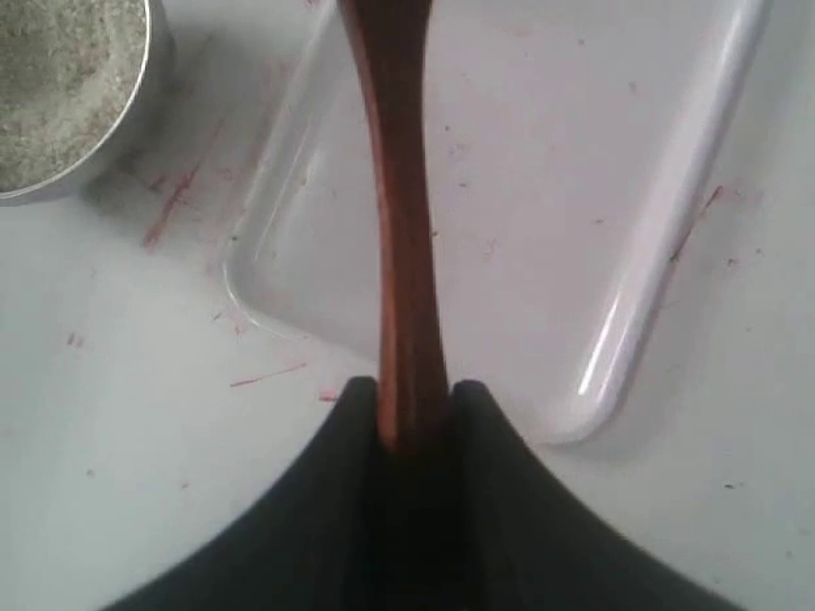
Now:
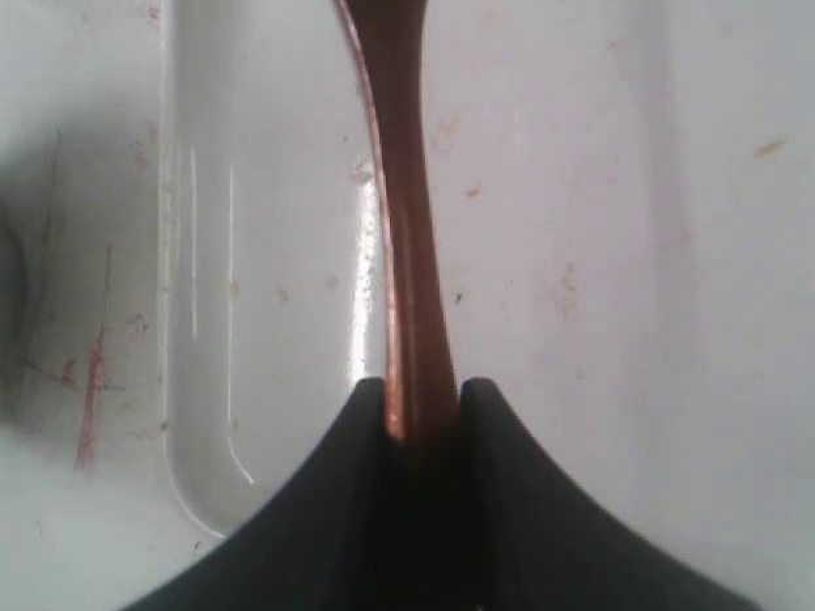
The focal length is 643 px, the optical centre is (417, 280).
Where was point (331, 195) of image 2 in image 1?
hidden
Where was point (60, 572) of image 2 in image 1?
[101, 306]
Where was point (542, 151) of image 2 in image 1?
[505, 184]
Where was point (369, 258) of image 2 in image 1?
hidden
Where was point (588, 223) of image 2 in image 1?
[512, 228]
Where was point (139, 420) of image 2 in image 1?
[203, 232]
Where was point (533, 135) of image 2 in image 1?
[504, 174]
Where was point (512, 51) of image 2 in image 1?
[510, 129]
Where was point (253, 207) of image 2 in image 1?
[332, 140]
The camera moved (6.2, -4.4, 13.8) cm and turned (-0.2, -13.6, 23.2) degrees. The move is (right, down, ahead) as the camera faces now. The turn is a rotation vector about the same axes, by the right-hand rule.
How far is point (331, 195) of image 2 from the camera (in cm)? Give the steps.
Match in image 1: hidden, so can't triangulate
Depth ≈ 19.8 cm
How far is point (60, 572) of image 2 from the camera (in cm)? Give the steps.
Match in image 1: (101, 306)
Lens distortion: small
Corrected for the turn = (101, 306) rotated by (0.2, 13.6, -23.2) degrees = (302, 386)
Shift in x = 302 - 60 = 242 px
Pixels from centre = 302 - 417 = -115 px
Depth = (focal length · move right - pixels from centre · move ahead) / shift = (643 · 6.2 - (-115) · 13.8) / 242 = (3986.6 - (-1587)) / 242 = 5573.6 / 242 = 23.0 cm
